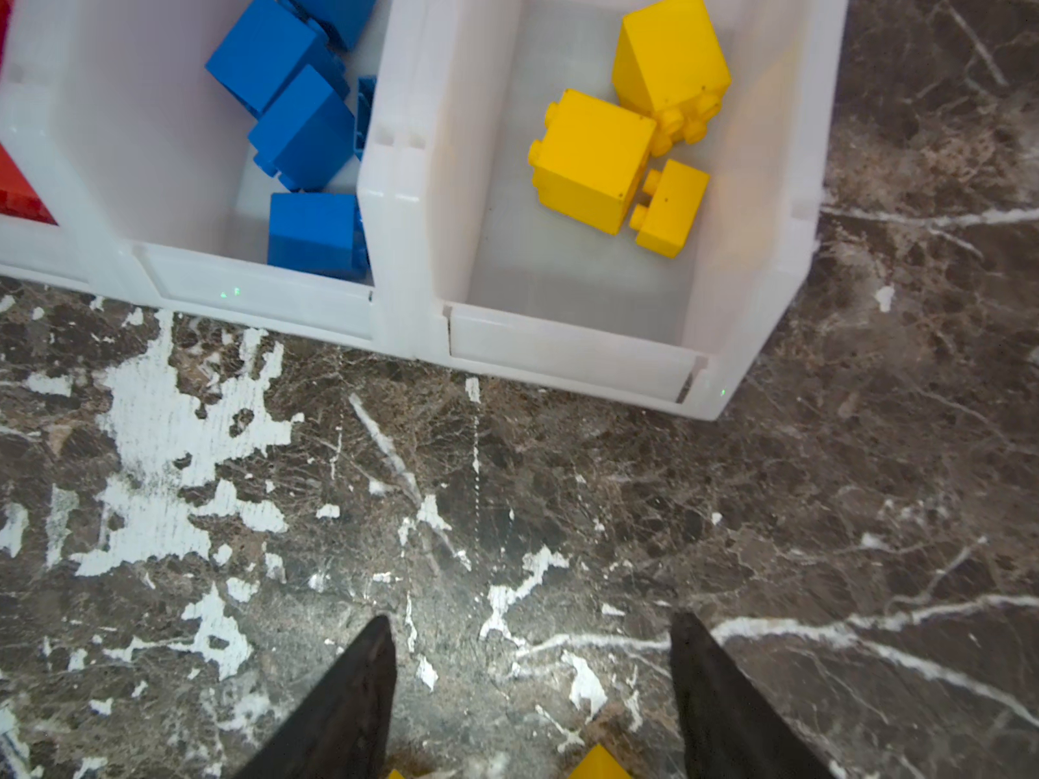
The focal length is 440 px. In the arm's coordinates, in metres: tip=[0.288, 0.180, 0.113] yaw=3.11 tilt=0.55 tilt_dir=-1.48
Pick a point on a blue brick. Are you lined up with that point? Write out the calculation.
Blue brick: at (301, 136)
Spot straight below the gripper: (541, 528)
Gap right in the picture ≈ -0.097 m
Gap up in the picture ≈ 0.154 m
Picture right, in the arm's axes = (cos(yaw), sin(yaw)) = (cos(3.11), sin(3.11)) = (-1.000, 0.032)
Picture up, in the arm's axes = (-sin(yaw), cos(yaw)) = (-0.032, -1.000)
Move = gap right × picture right + gap up × picture up = -0.097 × (-1.000, 0.032) + 0.154 × (-0.032, -1.000) = (0.092, -0.157) m
Goal = tip + move = (0.288, 0.180) + (0.092, -0.157) = (0.380, 0.023) m
Distance to move = √(0.092² + (-0.157)²) = 0.182 m
Lined up (within 0.02 m)? 0.182 ≥ 0.02, so no
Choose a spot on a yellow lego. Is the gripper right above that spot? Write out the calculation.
Yellow lego: at (591, 155)
Spot straight below the gripper: (541, 528)
Gap right in the picture ≈ 0.021 m
Gap up in the picture ≈ 0.141 m
Picture right, in the arm's axes = (cos(yaw), sin(yaw)) = (cos(3.11), sin(3.11)) = (-1.000, 0.032)
Picture up, in the arm's axes = (-sin(yaw), cos(yaw)) = (-0.032, -1.000)
Move = gap right × picture right + gap up × picture up = 0.021 × (-1.000, 0.032) + 0.141 × (-0.032, -1.000) = (-0.026, -0.140) m
Goal = tip + move = (0.288, 0.180) + (-0.026, -0.140) = (0.262, 0.040) m
Distance to move = √((-0.026)² + (-0.140)²) = 0.142 m
Lined up (within 0.02 m)? 0.142 ≥ 0.02, so no
